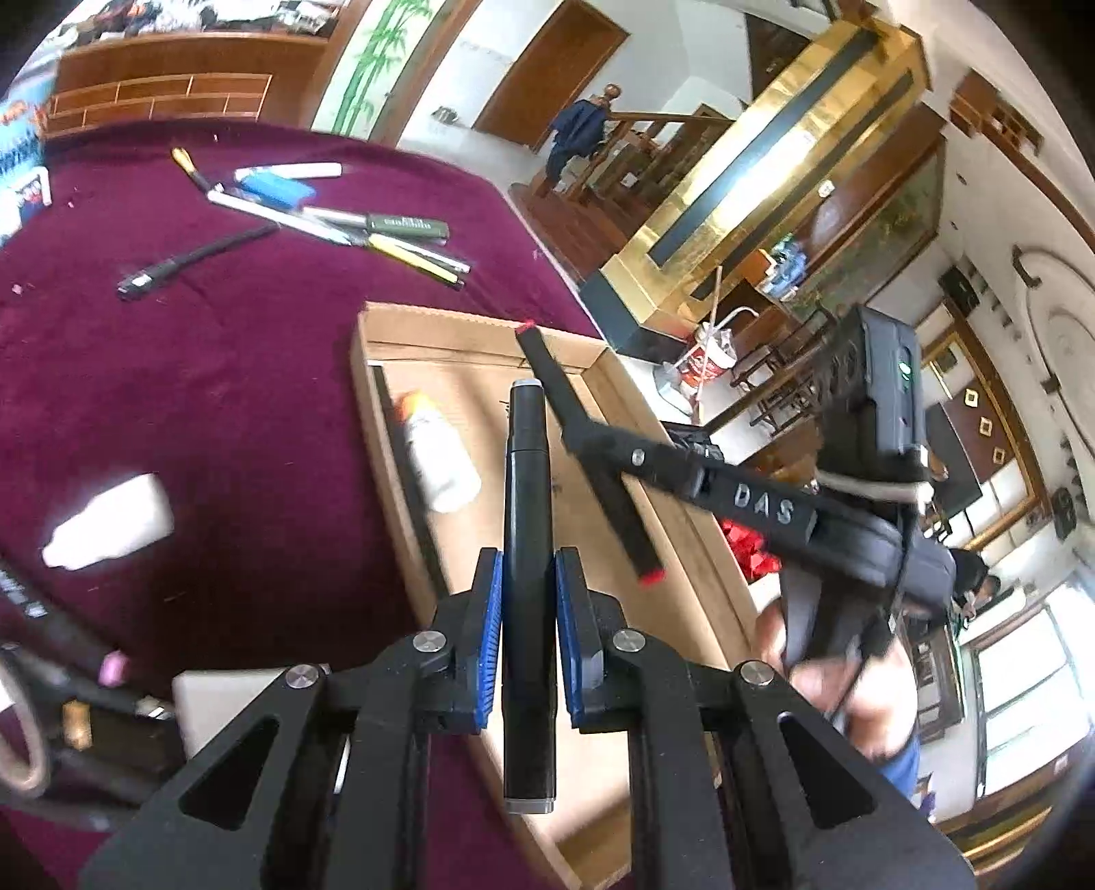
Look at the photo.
[request] If the photo were mistakenly rotated 180 degrees and then flipped left-to-right, which side of centre would the purple cloth at column 214, row 384 be on, left or right?
A: left
B: right
[reply] A
[request] Facing the lens head-on, would the purple cloth at column 214, row 384 be off to your left or right?
A: left
B: right
[reply] B
